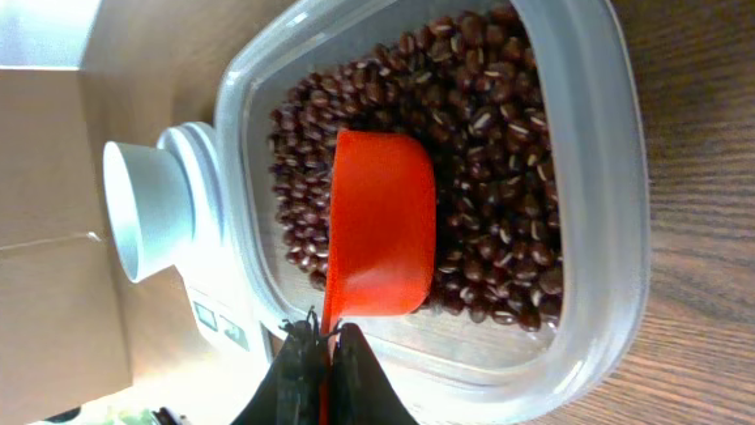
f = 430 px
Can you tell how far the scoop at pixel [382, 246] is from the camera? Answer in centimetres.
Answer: Depth: 10.9 centimetres.
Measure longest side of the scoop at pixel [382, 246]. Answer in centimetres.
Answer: I'd guess 5.1 centimetres.
